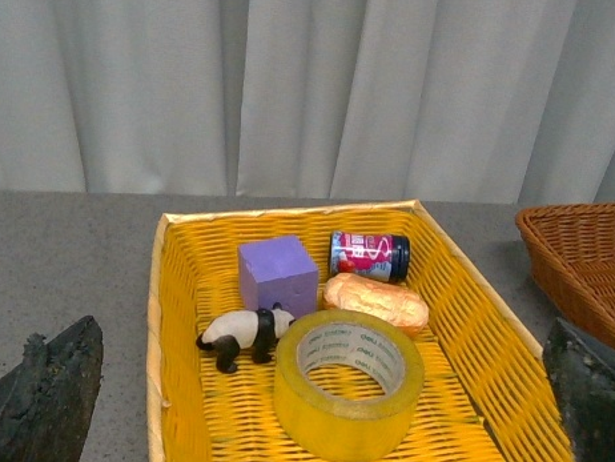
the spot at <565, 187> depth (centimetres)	77.0
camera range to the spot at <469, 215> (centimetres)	72.1
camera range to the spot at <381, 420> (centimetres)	35.8
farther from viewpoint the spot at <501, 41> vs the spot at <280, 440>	spot at <501, 41>
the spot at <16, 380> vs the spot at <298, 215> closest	spot at <16, 380>
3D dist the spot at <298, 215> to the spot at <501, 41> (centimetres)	31.7
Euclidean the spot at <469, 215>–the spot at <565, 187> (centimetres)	16.1
